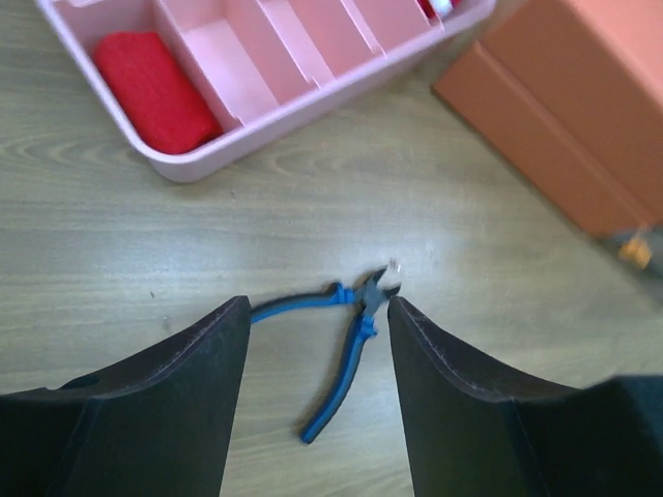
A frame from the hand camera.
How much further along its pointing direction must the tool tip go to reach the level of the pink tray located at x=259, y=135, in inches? ~6.3 in
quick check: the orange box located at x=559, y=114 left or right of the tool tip right
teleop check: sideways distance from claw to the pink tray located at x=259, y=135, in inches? 1.8 in to the left
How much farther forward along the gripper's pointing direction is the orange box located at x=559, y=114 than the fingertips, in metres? ~0.227 m
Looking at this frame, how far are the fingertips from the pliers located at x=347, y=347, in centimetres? ~19.4 cm
